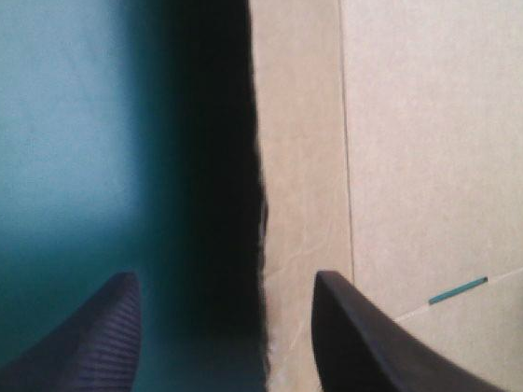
Based on the wrist camera, what up or down move of the end effector aligns it with the box at <433, 122> (millimetres)?
Up 14 mm
